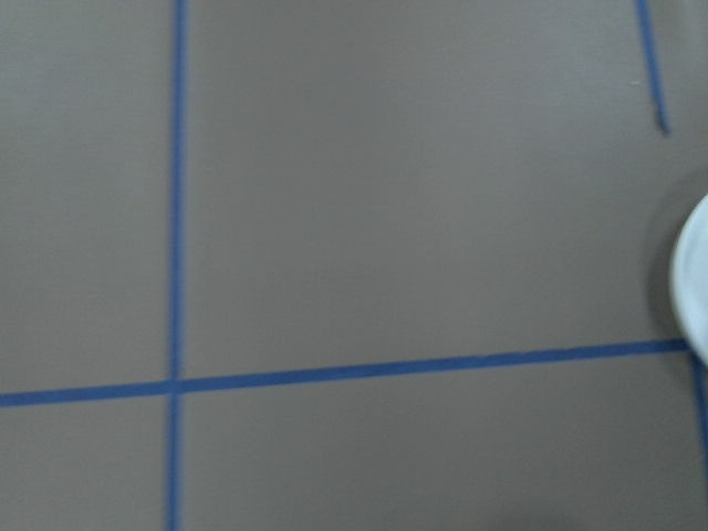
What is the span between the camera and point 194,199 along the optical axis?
16.19 inches

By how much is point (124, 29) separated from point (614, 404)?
0.501 metres

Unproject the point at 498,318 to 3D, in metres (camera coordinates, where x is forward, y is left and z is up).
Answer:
(0.404, -0.114, -0.040)

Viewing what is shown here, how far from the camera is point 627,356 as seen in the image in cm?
40.3

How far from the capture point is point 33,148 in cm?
41.4

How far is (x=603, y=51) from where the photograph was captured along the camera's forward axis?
43.8 cm

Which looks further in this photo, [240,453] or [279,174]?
[279,174]

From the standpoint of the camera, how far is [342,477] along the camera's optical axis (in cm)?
38.5

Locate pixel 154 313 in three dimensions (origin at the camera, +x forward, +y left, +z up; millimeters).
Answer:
(398, 155, -36)

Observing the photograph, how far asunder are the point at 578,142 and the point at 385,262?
0.190 meters

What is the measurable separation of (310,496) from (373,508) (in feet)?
0.157

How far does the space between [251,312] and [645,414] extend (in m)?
0.315

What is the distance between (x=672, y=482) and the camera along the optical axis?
1.280ft

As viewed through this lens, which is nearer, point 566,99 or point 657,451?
point 657,451

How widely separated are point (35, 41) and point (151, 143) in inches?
5.30

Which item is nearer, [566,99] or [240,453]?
[240,453]

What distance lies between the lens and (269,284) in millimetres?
404

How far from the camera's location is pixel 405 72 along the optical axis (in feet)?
1.416

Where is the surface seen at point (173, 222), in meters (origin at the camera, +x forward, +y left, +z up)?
(0.408, 0.144, 0.036)

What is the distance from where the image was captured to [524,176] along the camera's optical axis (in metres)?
0.421

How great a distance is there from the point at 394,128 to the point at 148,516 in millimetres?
353
